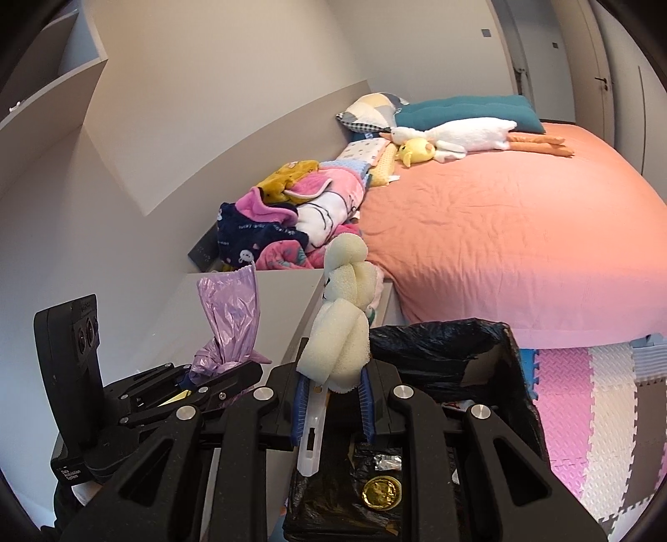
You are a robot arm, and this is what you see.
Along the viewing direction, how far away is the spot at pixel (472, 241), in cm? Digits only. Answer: 73.1
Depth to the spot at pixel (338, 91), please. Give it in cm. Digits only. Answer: 151.3
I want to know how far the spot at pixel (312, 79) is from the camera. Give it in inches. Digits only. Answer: 48.7
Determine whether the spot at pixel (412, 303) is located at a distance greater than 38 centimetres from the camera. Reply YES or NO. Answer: YES
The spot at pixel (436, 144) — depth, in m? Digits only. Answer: 1.176
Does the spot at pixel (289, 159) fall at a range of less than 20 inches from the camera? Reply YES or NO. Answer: NO
